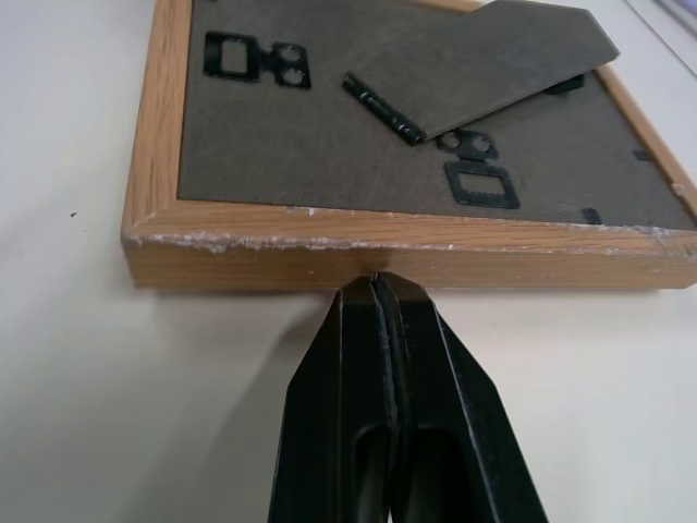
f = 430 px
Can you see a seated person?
no

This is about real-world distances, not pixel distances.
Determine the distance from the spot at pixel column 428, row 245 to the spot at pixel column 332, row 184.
26 millimeters

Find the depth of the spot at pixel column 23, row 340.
87 millimeters

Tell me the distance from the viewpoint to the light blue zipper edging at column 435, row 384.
no light blue zipper edging visible

